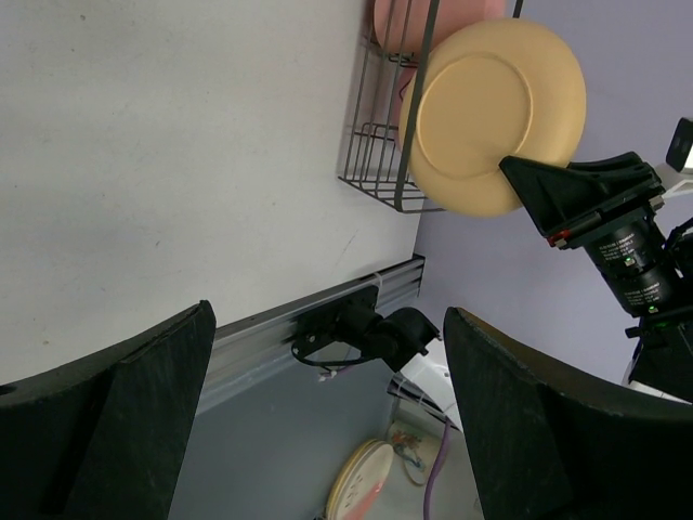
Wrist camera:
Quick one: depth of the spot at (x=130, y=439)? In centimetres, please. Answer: Roughly 9.3 centimetres from the viewpoint.
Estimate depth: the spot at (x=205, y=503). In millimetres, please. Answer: About 552 millimetres from the camera.
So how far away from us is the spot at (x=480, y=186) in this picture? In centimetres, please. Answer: 42.5 centimetres from the camera.
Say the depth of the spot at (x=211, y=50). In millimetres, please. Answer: 371 millimetres.
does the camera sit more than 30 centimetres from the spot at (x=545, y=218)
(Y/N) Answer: Y
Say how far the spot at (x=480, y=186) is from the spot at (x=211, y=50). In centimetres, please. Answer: They're about 28.2 centimetres apart.
